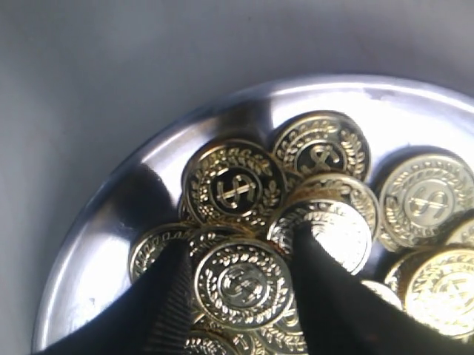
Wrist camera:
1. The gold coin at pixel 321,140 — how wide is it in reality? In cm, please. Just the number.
2.0
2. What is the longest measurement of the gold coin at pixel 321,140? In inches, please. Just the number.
1.2
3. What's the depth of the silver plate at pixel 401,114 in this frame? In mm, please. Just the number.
120
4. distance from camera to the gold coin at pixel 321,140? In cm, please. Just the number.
12.1
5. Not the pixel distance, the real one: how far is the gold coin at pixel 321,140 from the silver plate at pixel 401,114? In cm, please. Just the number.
2.7
